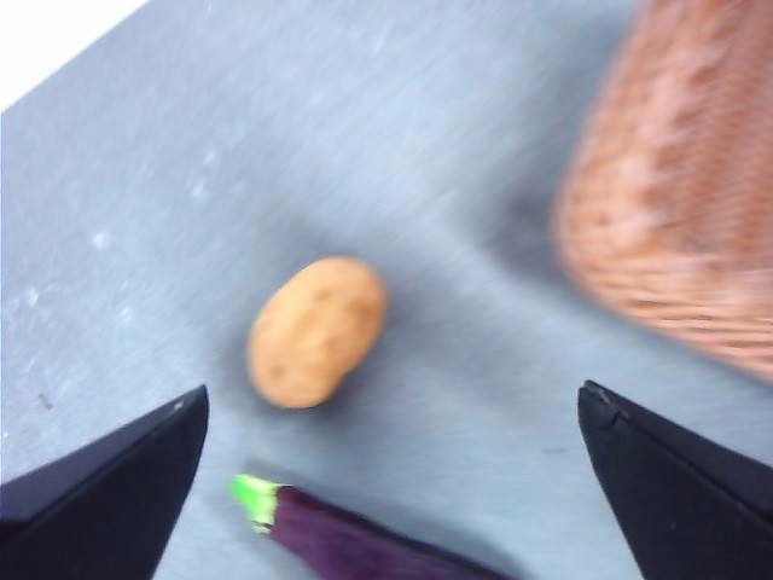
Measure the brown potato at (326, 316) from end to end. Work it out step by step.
True size ≈ 9.5 cm
Endpoints: (261, 392), (369, 267)
Size in pixels = √((369 − 261)² + (392 − 267)²) = 165 px
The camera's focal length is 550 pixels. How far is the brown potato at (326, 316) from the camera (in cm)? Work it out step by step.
Depth = focal length × true size / size in pixels = 550 × 9.5 / 165 = 31.7 cm
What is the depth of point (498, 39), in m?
0.413
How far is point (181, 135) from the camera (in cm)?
44.2
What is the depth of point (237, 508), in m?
0.095
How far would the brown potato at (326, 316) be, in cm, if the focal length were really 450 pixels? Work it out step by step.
Depth = focal length × true size / size in pixels = 450 × 9.5 / 165 = 25.9 cm
